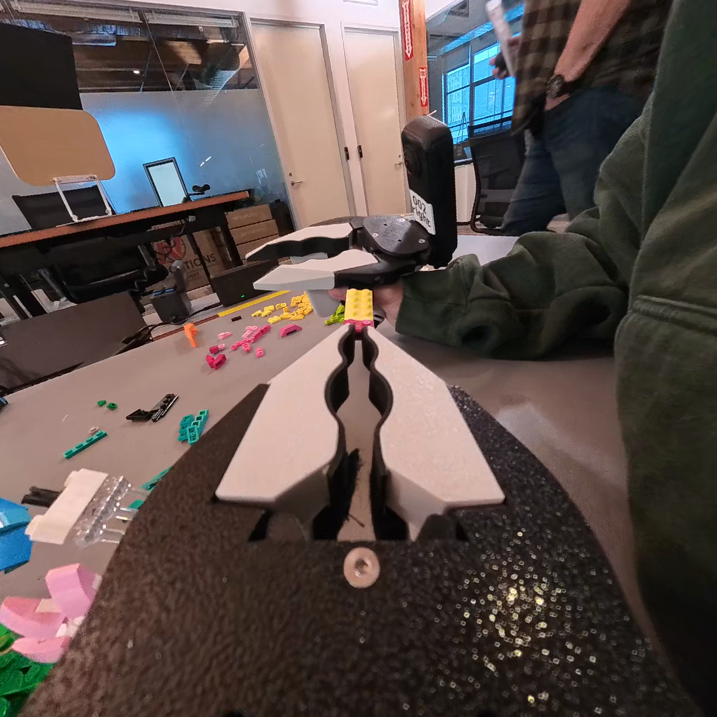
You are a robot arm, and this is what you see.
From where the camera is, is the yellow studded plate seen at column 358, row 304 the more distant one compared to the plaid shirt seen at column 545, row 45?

Nope.

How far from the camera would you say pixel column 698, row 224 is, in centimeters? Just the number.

12.0

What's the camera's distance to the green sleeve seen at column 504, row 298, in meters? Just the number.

0.272

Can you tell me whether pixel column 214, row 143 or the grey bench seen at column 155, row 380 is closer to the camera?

grey bench seen at column 155, row 380

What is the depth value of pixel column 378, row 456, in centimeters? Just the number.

7.3

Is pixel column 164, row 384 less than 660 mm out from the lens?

Yep.

